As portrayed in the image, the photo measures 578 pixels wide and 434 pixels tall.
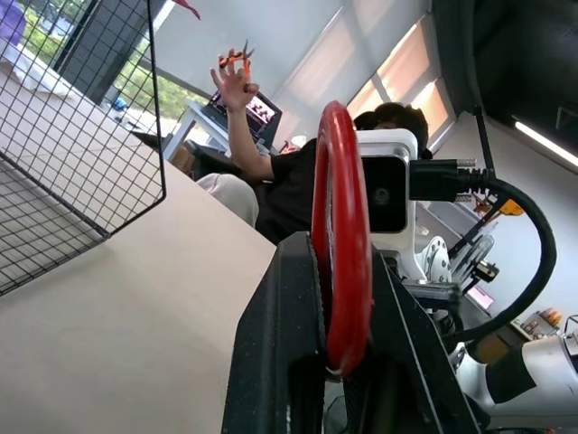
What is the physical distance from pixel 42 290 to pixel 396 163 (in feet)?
0.810

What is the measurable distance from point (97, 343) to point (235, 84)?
0.859m

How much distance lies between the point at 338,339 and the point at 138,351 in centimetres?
23.9

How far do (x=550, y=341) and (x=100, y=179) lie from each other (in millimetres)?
479

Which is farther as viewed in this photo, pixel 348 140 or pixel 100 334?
pixel 100 334

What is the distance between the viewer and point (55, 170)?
1.217 ft

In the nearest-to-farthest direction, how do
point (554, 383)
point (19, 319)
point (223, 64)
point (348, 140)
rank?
1. point (348, 140)
2. point (19, 319)
3. point (554, 383)
4. point (223, 64)

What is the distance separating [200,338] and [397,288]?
0.270m

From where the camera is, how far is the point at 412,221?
6.80 inches

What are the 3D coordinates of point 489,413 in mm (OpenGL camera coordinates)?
(171, -167, -305)

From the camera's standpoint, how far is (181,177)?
619 mm

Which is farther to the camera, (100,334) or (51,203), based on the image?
(51,203)

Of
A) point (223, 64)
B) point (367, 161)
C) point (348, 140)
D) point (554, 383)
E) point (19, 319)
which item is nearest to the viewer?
point (348, 140)

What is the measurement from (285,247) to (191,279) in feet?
1.030

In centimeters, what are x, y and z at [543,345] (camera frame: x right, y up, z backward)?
(21.8, -10.9, -30.6)

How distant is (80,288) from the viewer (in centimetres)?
26.9

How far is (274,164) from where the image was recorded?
1.066m

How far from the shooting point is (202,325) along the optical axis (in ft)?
1.059

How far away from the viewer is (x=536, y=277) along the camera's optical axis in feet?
0.536

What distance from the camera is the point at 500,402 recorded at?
30.1 cm

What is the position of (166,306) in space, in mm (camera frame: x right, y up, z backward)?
(-108, -77, -314)

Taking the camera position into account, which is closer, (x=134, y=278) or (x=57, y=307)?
(x=57, y=307)

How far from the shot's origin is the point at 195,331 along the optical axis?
312 millimetres
